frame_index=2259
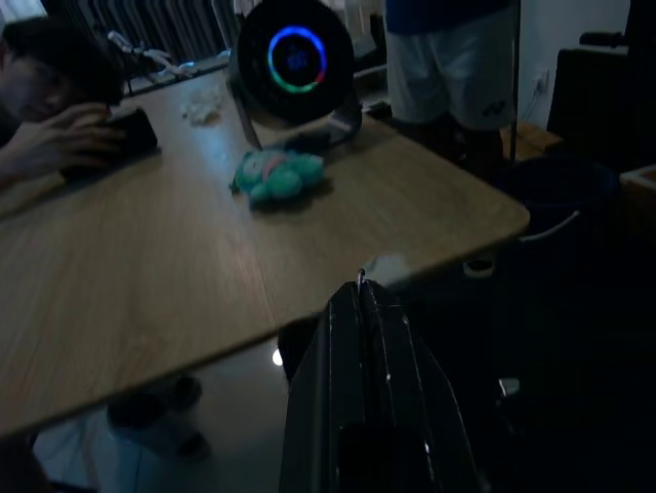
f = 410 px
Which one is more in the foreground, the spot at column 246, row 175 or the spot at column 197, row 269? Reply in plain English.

Should be the spot at column 197, row 269.

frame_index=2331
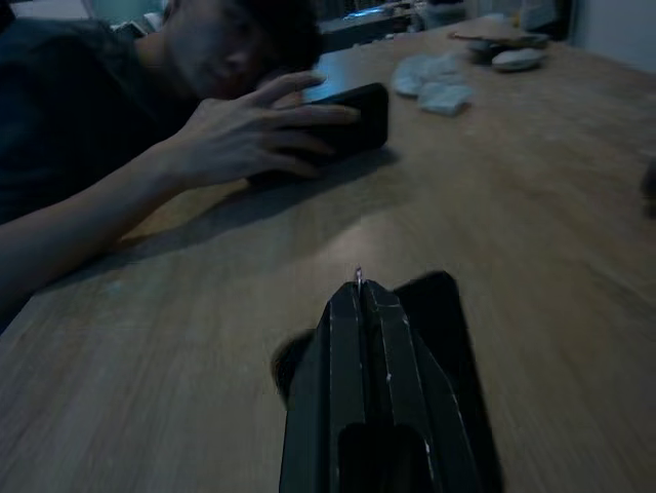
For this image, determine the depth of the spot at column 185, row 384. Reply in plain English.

The depth is 23.5 centimetres.

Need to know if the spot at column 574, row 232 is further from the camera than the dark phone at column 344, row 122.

no

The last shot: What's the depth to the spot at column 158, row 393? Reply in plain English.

The depth is 23.4 centimetres.

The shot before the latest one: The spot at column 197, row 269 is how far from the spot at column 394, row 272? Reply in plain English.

Estimated: 17.6 centimetres.

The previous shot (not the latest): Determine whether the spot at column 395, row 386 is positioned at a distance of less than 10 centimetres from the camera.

yes

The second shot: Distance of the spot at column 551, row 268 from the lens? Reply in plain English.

Roughly 24.3 centimetres.

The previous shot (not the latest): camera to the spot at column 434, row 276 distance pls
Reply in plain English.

Roughly 30.2 centimetres from the viewpoint.

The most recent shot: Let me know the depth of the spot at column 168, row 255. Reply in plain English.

Somewhere near 35.7 centimetres.

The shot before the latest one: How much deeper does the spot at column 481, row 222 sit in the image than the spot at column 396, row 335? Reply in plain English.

By about 24.8 centimetres.

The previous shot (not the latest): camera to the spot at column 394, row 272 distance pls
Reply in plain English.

30.4 centimetres.

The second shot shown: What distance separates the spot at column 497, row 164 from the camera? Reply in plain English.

I'd estimate 35.4 centimetres.

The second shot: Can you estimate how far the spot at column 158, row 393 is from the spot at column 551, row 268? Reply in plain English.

approx 24.0 centimetres

